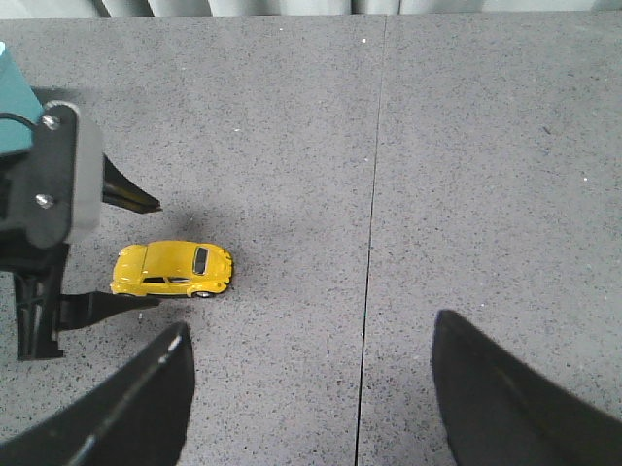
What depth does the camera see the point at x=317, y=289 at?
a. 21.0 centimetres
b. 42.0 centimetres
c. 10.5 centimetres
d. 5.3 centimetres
b
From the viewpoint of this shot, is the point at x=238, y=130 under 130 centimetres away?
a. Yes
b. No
a
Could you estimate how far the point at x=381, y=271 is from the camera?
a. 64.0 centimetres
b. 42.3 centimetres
b
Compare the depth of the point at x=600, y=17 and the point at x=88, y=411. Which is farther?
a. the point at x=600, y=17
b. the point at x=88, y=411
a
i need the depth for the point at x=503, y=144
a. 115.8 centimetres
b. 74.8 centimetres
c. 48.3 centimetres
c
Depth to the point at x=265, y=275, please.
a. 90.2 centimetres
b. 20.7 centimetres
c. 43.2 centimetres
c
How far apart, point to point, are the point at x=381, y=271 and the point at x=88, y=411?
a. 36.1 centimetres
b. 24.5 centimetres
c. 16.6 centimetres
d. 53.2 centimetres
a
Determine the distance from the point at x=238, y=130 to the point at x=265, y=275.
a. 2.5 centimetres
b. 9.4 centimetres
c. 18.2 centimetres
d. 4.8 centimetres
c
